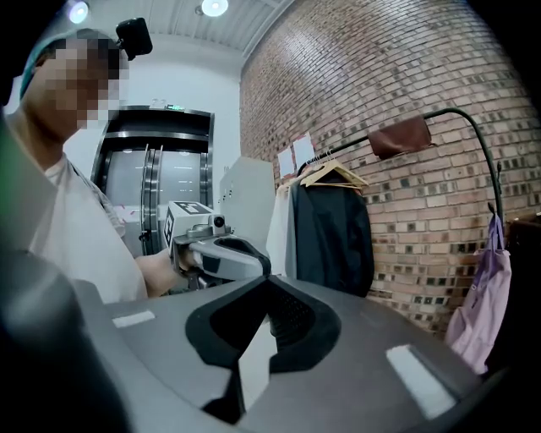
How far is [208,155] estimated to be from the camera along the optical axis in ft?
6.619

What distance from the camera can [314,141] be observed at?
993 mm

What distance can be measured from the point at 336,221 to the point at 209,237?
60.3 cm

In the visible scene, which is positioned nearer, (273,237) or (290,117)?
(273,237)

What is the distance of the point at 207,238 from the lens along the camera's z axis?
0.176 metres

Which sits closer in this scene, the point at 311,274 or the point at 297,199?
the point at 311,274

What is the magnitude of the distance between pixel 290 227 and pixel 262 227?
72.2 centimetres

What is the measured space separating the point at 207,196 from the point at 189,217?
212.0 cm

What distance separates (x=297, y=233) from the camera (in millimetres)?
567

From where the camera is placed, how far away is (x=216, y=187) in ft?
6.764

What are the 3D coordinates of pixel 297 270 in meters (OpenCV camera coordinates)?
(0.127, 0.248, 0.541)

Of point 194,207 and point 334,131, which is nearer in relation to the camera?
point 194,207

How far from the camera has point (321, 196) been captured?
24.33 inches

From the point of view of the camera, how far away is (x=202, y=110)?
1.956 m

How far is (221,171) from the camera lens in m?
2.140

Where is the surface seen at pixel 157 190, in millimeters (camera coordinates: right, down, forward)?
(-1813, -394, 1658)

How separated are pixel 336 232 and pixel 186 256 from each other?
0.624 meters

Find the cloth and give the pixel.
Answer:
(400, 137)
